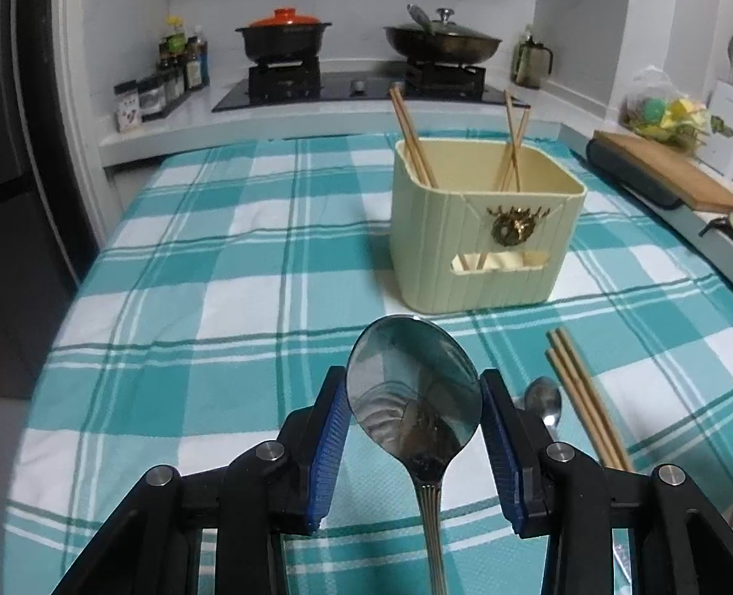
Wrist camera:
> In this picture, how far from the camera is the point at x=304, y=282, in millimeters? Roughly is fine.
About 380 mm.
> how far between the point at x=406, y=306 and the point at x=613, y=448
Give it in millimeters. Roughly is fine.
I'd say 221 mm.
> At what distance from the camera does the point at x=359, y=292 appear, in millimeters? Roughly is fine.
Its depth is about 370 mm.
